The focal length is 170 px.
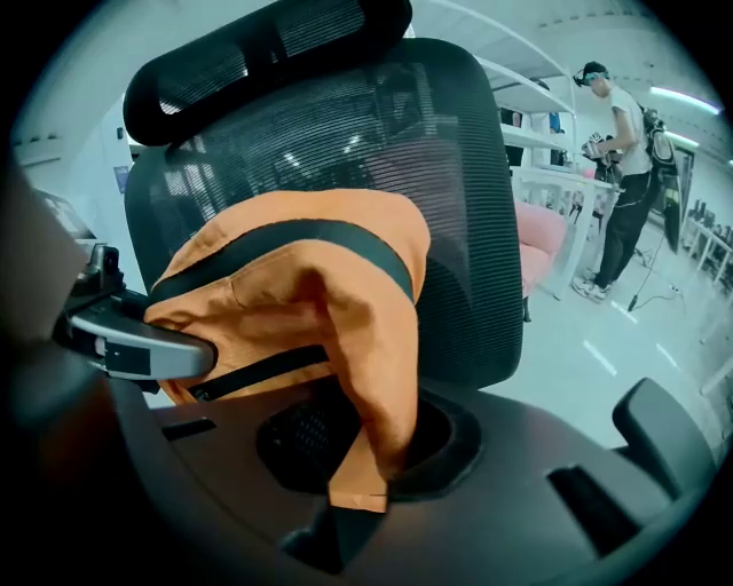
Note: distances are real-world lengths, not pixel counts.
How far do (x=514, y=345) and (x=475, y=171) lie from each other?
0.674 ft

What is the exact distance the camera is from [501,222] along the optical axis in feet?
0.486

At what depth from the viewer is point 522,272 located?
0.507 metres

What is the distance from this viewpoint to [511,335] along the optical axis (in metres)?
0.168

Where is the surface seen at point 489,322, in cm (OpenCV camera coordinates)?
(13.4, 3.7, 17.1)

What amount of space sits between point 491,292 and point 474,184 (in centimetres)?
11.6

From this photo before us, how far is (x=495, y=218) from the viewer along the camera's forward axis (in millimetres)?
149

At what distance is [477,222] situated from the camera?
0.156m

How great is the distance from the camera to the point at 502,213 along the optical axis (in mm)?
146

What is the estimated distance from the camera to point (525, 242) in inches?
22.81

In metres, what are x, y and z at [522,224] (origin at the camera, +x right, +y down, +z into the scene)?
(0.650, -0.274, 0.573)

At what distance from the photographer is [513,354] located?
171 mm

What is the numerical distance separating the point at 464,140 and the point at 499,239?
0.381 feet

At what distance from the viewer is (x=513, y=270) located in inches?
6.01

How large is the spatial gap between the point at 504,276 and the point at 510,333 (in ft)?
0.230

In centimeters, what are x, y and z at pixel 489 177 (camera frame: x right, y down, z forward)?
(12.6, -11.7, 14.3)
